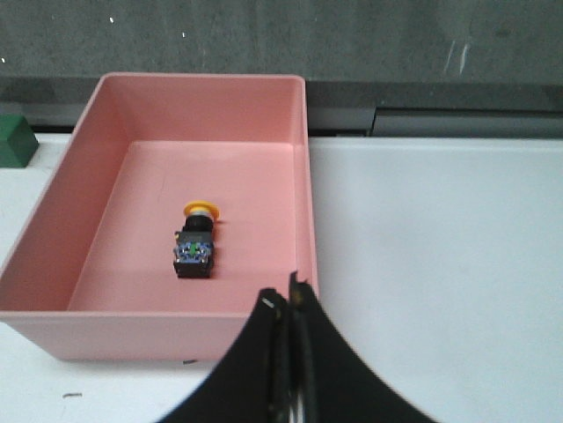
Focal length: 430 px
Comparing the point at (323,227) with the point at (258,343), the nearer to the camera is the point at (258,343).
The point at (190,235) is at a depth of 438 mm.
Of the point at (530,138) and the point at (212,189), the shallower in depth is the point at (212,189).
